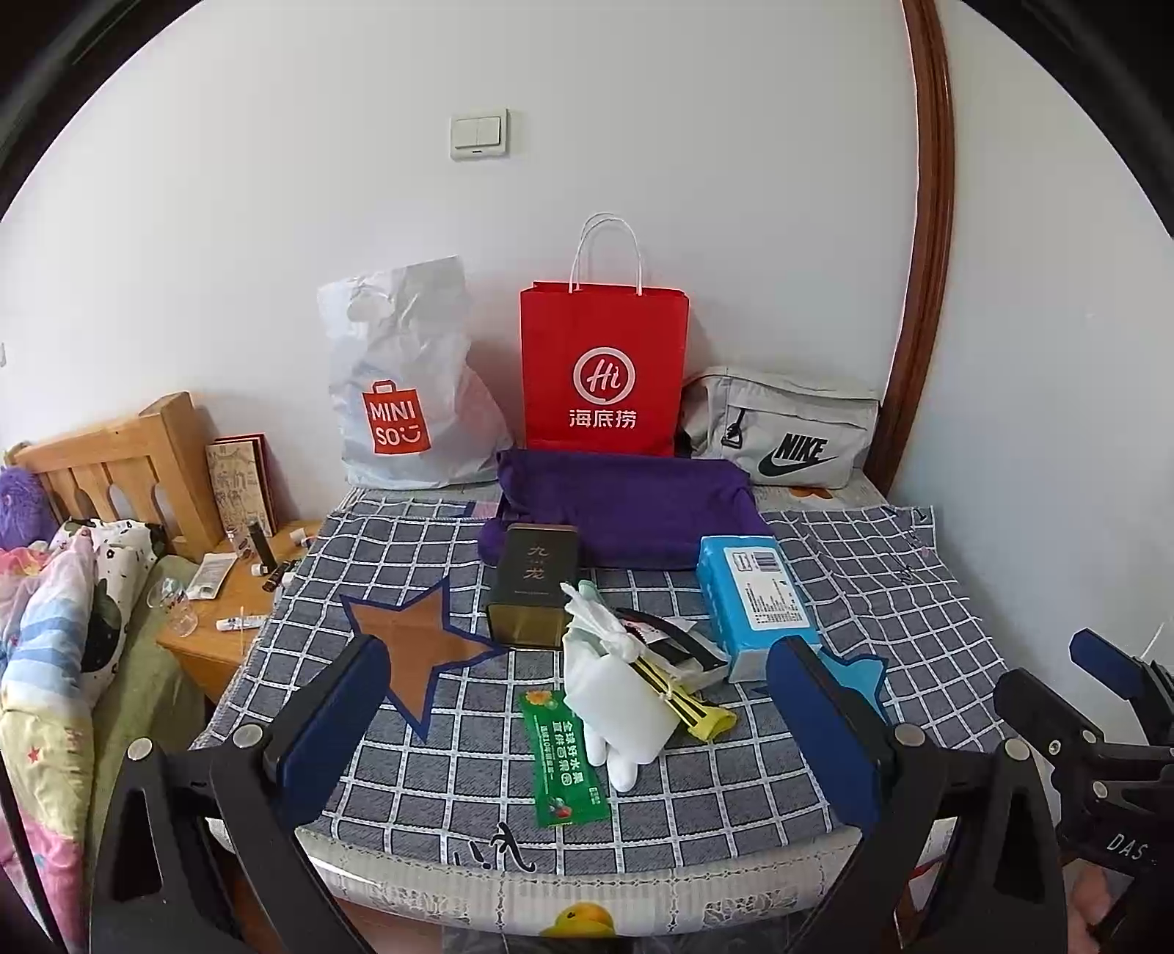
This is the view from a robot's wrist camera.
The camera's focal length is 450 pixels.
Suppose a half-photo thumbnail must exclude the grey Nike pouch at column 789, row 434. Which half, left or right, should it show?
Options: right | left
left
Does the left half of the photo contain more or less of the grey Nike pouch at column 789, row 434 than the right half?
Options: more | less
less
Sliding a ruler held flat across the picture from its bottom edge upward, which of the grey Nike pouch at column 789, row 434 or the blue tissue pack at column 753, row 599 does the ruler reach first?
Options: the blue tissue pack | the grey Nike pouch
the blue tissue pack
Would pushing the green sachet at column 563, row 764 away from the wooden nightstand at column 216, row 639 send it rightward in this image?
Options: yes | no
yes
